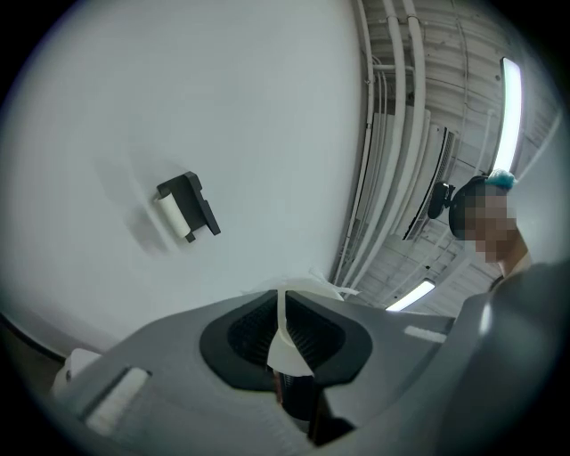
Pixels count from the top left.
Q: Compared with the point at pixel (x=189, y=205), is point (x=315, y=216) closer to the camera? Reply YES or NO.
A: NO
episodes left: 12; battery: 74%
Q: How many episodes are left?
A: There are 12 episodes left.
Q: What depth does the camera see point (x=280, y=215) at? Use centimeters. Just the number.
A: 71
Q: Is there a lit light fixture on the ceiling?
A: Yes, there is a lit light fixture on the ceiling.
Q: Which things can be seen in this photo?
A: The photo shows a black object with a white cylinder on a pale surface, a grey and black gripper, white pipes, ceiling lights and a person with a blurred face.
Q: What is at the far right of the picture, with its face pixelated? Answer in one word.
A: Person
Q: Depth to point (x=278, y=198), please. Use centimeters. Just the number.
A: 65
Q: Which one is more in the foreground, point (x=203, y=289) or point (x=342, y=181)?
A: point (x=203, y=289)
